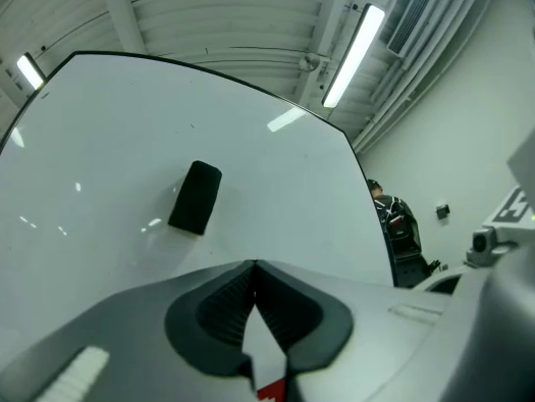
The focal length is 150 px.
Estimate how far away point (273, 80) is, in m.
1.508
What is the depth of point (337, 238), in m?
0.374
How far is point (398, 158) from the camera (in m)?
1.911
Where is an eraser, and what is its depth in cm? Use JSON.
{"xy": [196, 197], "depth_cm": 21.1}
